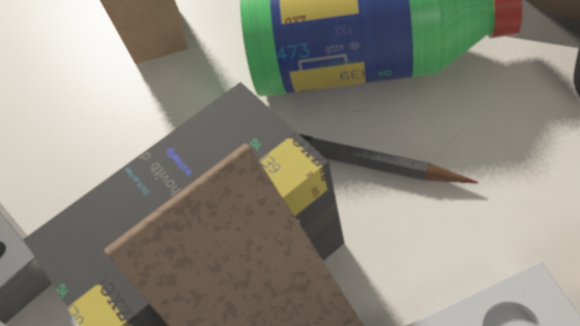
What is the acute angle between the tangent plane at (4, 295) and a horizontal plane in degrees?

90

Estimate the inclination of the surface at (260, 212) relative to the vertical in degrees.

33

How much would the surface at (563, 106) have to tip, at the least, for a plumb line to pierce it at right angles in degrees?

0

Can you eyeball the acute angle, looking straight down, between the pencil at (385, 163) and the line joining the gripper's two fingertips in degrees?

20

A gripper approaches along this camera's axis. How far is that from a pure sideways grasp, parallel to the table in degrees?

56

